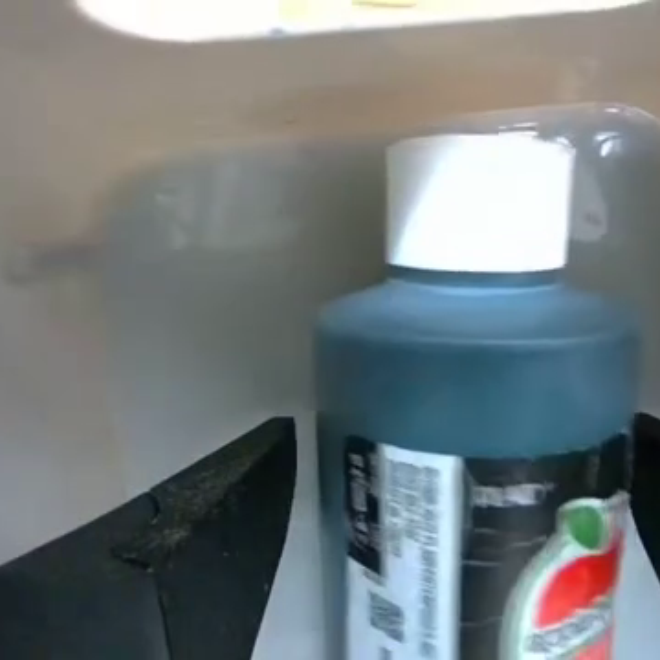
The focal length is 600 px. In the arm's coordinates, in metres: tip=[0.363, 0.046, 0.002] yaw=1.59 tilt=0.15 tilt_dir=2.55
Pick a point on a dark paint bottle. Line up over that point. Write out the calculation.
Dark paint bottle: at (475, 479)
Spot straight below the gripper: (459, 440)
Gap right in the picture ≈ -0.004 m
Gap up in the picture ≈ 0.008 m (measured in the arm's xy plane; from this camera angle, the point appears below the landing spot)
Picture right, in the arm's axes = (cos(yaw), sin(yaw)) = (cos(1.59), sin(1.59)) = (-0.019, 1.000)
Picture up, in the arm's axes = (-sin(yaw), cos(yaw)) = (-1.000, -0.019)
Move = gap right × picture right + gap up × picture up = -0.004 × (-0.019, 1.000) + 0.008 × (-1.000, -0.019) = (-0.008, -0.004) m
Target = tip + move = (0.363, 0.046) + (-0.008, -0.004) = (0.355, 0.042) m
Length of the move = √((-0.008)² + (-0.004)²) = 0.009 m
Lined up before the move (within 0.02 m)? 0.009 < 0.02, so yes
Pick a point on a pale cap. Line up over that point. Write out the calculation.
Pale cap: at (481, 202)
Spot straight below the gripper: (459, 440)
Gap right in the picture ≈ -0.001 m
Gap up in the picture ≈ 0.043 m
Picture right, in the arm's axes = (cos(yaw), sin(yaw)) = (cos(1.59), sin(1.59)) = (-0.019, 1.000)
Picture up, in the arm's axes = (-sin(yaw), cos(yaw)) = (-1.000, -0.019)
Move = gap right × picture right + gap up × picture up = -0.001 × (-0.019, 1.000) + 0.043 × (-1.000, -0.019) = (-0.043, -0.002) m
Target = tip + move = (0.363, 0.046) + (-0.043, -0.002) = (0.320, 0.044) m
Length of the move = √((-0.043)² + (-0.002)²) = 0.043 m
Lined up before the move (within 0.02 m)? 0.043 ≥ 0.02, so no
